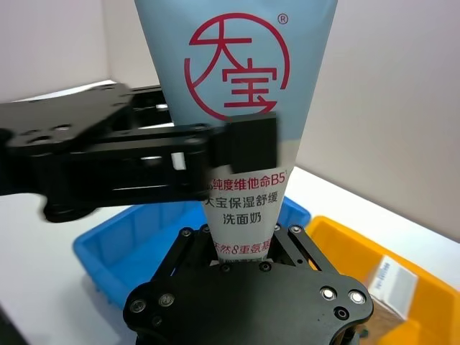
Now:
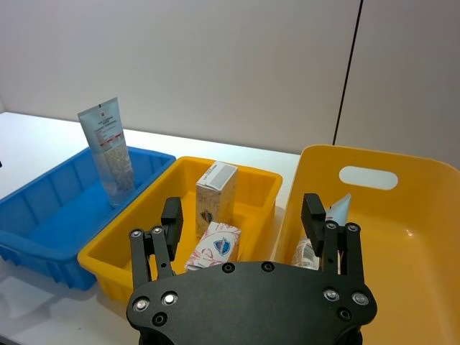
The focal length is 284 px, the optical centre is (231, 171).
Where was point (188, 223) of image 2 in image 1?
hidden
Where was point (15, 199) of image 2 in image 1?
[122, 221]
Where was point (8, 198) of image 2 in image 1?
[116, 219]
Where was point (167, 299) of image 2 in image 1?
on the gripper
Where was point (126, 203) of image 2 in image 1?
hidden
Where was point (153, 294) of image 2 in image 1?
on the gripper
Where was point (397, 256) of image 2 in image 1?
out of view
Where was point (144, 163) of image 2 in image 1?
hidden
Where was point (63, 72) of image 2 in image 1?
hidden
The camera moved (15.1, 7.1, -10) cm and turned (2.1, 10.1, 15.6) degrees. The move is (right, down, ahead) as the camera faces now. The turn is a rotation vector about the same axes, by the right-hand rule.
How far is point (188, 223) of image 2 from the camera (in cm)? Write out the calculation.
Match in image 1: hidden, so can't triangulate
Estimated depth ≈ 44.1 cm
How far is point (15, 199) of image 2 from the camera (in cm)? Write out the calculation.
Match in image 1: (122, 221)
Lens distortion: small
Corrected for the turn = (122, 221) rotated by (-2.1, -10.1, -15.6) degrees = (80, 274)
Disparity in y = 274 − 199 = 75 px
Pixels from centre = 274 − 171 = 103 px
Depth = (focal length × move down − pixels from centre × move ahead) ÷ disparity = (284 × 7.1 − 103 × (-10)) ÷ 75 = (2016.4 − (-1030)) ÷ 75 = 3046.4 ÷ 75 = 40.6 cm
